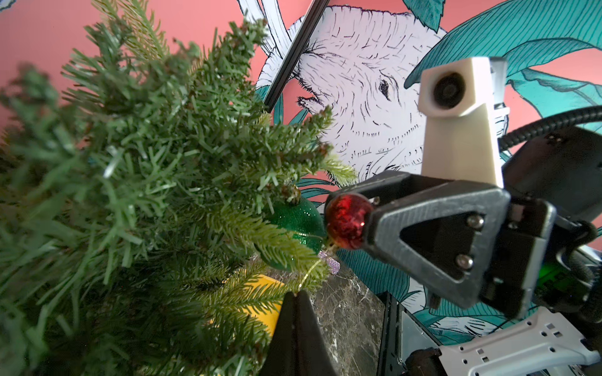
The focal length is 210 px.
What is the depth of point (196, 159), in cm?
10.9
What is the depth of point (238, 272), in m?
0.21
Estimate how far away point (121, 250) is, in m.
0.09
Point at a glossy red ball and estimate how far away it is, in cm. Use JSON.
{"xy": [348, 221], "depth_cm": 10.2}
